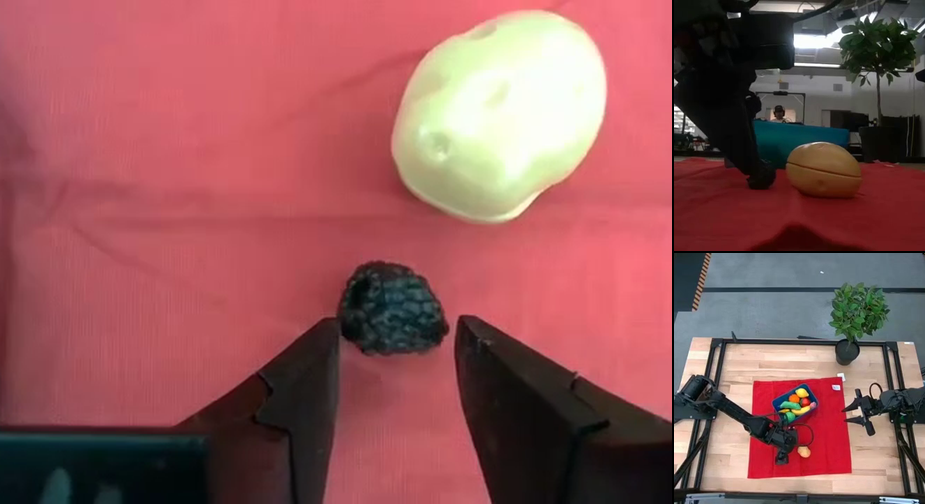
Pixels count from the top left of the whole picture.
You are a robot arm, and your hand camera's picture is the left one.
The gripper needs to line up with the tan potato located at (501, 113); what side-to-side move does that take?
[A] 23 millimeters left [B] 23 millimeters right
B
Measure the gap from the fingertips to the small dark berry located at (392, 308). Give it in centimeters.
0.9 centimeters.
